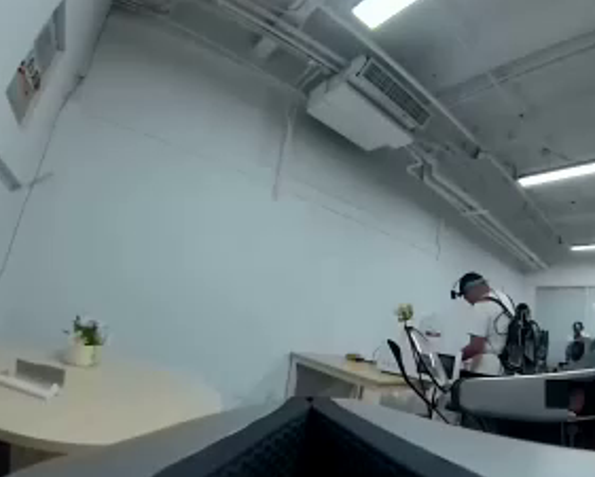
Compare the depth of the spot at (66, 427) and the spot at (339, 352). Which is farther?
The spot at (339, 352).

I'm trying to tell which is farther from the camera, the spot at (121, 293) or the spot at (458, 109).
The spot at (458, 109).

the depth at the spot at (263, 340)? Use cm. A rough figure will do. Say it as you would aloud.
Two hundred sixty-one centimetres.

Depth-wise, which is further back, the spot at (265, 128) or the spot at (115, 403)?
The spot at (265, 128).

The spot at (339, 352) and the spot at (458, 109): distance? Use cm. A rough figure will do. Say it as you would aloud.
Three hundred twelve centimetres.

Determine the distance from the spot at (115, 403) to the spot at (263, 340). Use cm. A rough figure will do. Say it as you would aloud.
One hundred eighty-nine centimetres.

